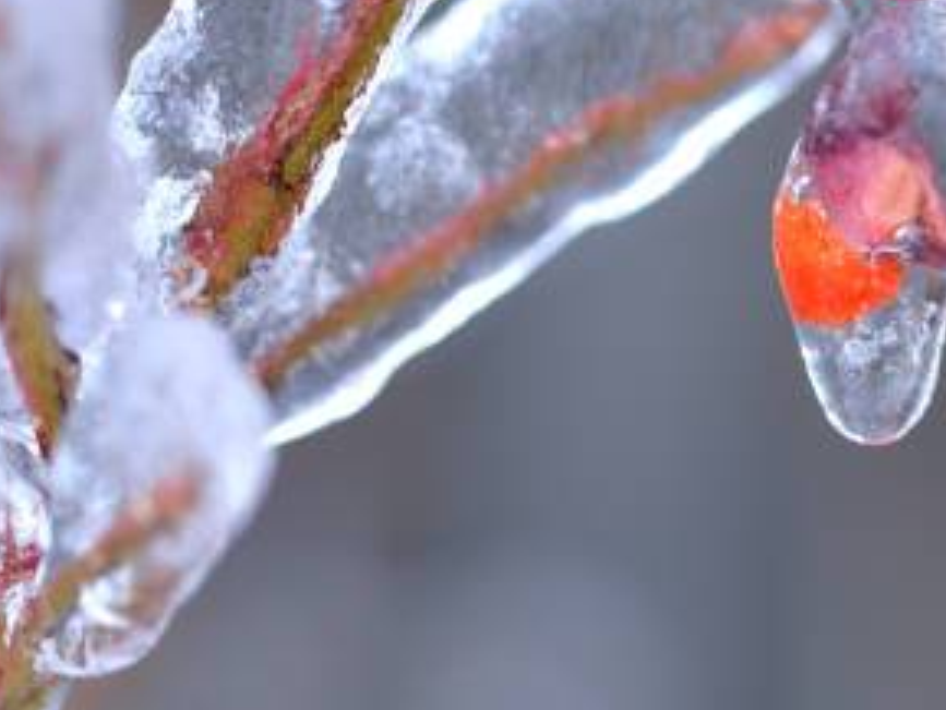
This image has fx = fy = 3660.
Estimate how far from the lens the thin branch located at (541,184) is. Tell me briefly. Looks like 0.145 m.
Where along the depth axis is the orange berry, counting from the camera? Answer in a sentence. I'd estimate 0.136 m.
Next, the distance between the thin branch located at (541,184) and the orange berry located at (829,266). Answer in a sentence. The distance is about 0.015 m.
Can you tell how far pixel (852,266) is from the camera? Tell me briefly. Depth: 0.136 m.
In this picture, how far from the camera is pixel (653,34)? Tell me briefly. About 0.144 m from the camera.
